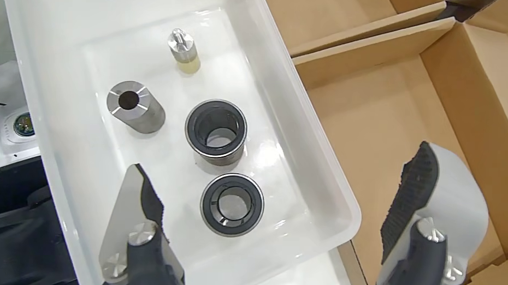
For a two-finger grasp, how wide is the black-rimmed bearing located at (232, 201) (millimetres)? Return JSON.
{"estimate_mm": 50}
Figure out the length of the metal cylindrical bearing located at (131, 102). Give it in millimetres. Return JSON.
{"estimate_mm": 56}
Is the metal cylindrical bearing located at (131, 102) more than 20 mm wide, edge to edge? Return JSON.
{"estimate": true}
